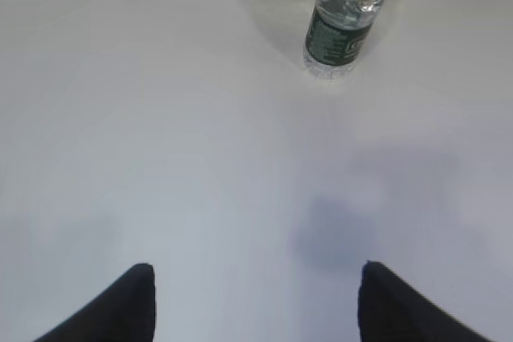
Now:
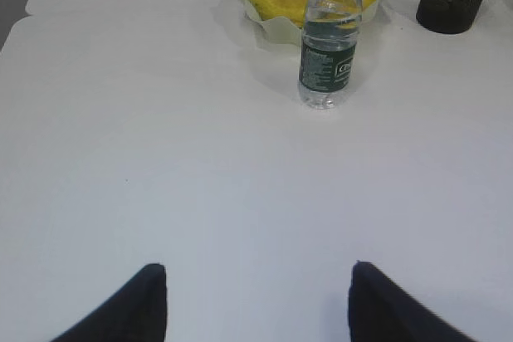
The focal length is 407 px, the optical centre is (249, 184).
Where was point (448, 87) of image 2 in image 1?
[465, 63]
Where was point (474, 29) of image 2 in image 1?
out of view
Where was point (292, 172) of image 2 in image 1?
[288, 157]
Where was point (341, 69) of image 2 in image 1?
[353, 45]
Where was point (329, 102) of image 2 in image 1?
[335, 74]
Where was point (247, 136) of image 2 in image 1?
[244, 109]
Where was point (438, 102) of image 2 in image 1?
[451, 82]
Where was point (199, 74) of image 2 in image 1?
[194, 18]
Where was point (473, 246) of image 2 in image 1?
[452, 254]
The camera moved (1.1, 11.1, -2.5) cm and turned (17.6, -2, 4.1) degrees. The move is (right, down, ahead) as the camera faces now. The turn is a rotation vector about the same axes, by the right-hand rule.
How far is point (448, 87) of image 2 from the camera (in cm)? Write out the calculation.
Same point in image 1: (465, 63)
Lens distortion: small
Corrected for the turn = (465, 63) rotated by (-17.6, 2, -4.1) degrees = (468, 175)
Disparity in y = 175 − 87 = 88 px
Pixels from centre = 175 − 184 = -9 px
Depth = (focal length × move down − pixels from centre × move ahead) / disparity = (407 × 11.1 − (-9) × (-2.5)) / 88 = (4517.7 − 22.5) / 88 = 4495.2 / 88 = 51.1 cm
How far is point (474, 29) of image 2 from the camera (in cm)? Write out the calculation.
Same point in image 1: out of view, so can't triangulate
Depth by eye ≈ 57.9 cm
